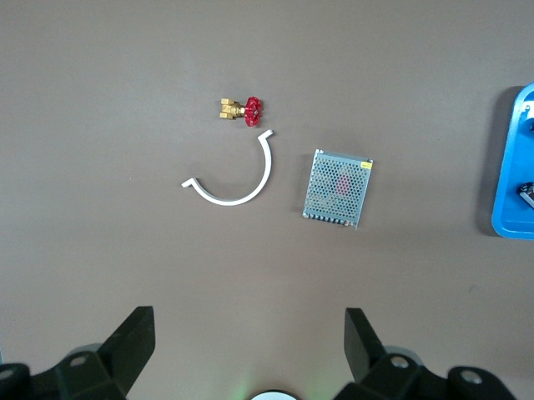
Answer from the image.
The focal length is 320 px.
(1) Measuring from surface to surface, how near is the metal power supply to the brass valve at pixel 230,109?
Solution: 14 cm
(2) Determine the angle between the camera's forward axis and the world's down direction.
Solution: 12°
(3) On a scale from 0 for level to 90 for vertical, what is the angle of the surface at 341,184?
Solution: 4°
